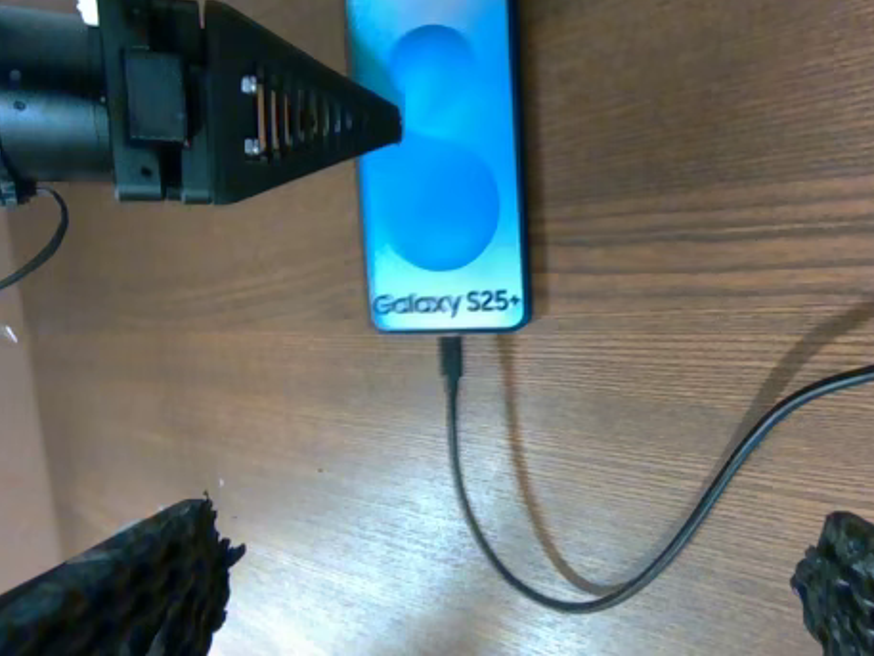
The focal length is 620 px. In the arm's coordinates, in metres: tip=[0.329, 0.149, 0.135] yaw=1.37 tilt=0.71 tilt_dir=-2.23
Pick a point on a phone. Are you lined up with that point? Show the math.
Phone: pixel (433, 23)
Where the gripper would land, going straight down: (788, 370)
Error right in the picture ≈ -0.146 m
Error up in the picture ≈ 0.132 m
Picture right, in the arm's axes = (cos(yaw), sin(yaw)) = (cos(1.37), sin(1.37)) = (0.199, 0.980)
Picture up, in the arm's axes = (-sin(yaw), cos(yaw)) = (-0.980, 0.199)
Move = error right · picture right + error up · picture up = -0.146 · (0.199, 0.980) + 0.132 · (-0.980, 0.199) = (-0.158, -0.117) m
Goal = tip + move = (0.329, 0.149) + (-0.158, -0.117) = (0.171, 0.032) m
Length of the move = √((-0.158)² + (-0.117)²) = 0.197 m
Lined up (within 0.02 m)? 0.197 ≥ 0.02, so no
